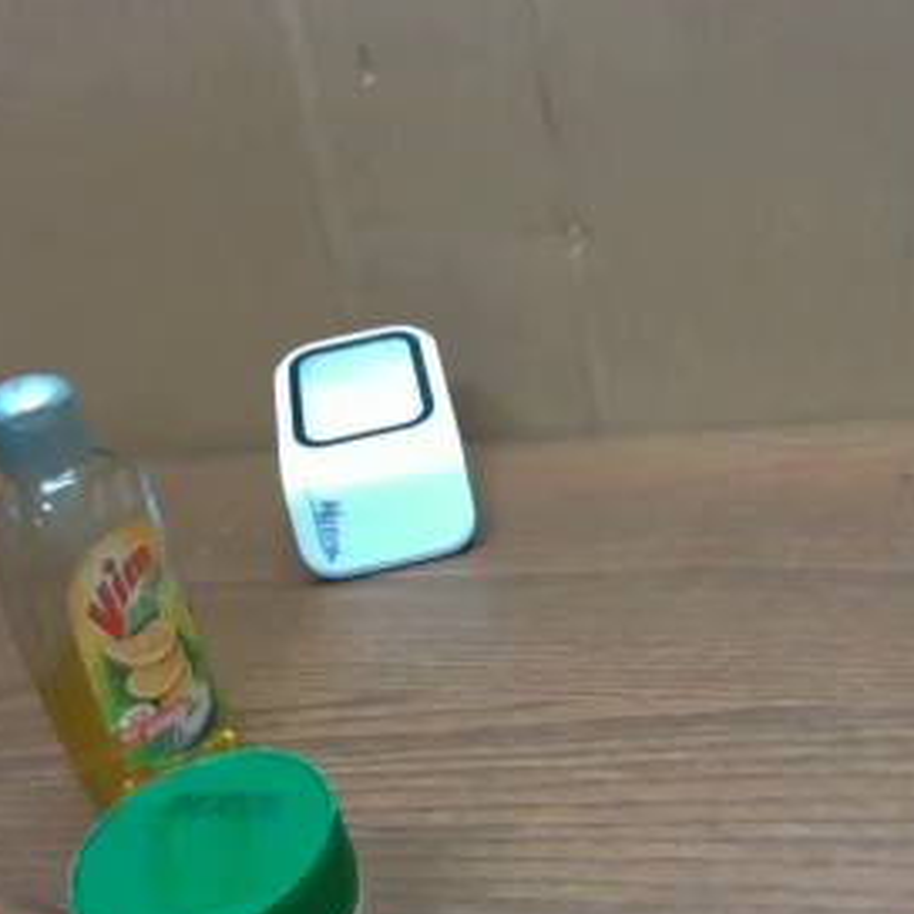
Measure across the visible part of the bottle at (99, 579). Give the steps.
Physical size ≈ 5.4 cm
Opposite edges: (9, 610), (162, 558)
Apparent size = √((162 - 9)² + (610 - 558)²) = 162 px
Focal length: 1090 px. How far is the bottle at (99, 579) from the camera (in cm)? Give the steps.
Depth = focal length × physical size / apparent size = 1090 × 5.4 / 162 = 36.3 cm
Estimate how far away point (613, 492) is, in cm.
58.4
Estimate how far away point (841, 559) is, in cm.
48.3
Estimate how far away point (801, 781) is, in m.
0.36
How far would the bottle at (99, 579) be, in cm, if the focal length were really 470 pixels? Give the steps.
Depth = focal length × physical size / apparent size = 470 × 5.4 / 162 = 15.7 cm
